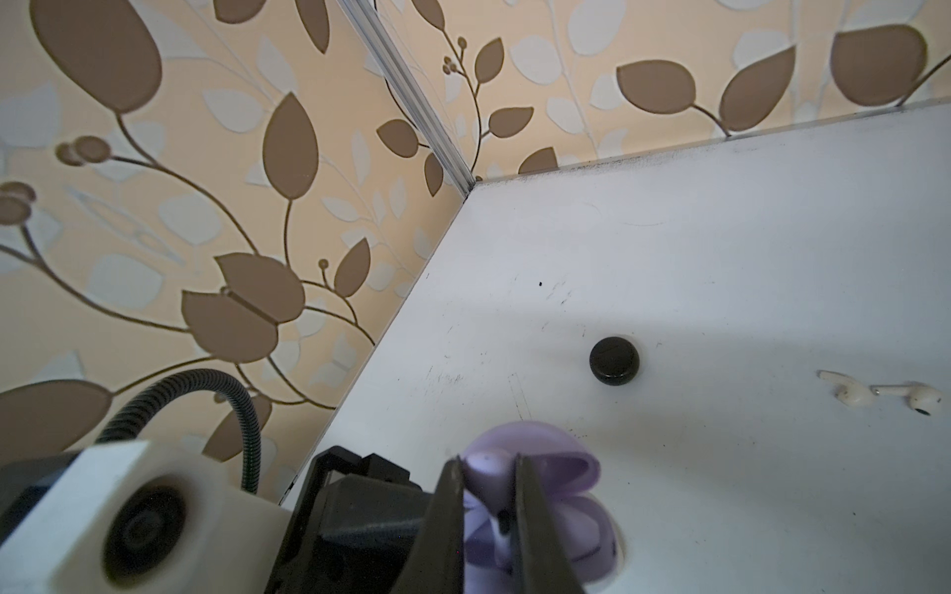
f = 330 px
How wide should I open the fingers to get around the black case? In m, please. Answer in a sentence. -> The span of the black case from edge to edge is 0.049 m.
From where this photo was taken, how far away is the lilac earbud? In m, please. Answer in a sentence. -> Along the camera's viewing axis, the lilac earbud is 0.088 m out.
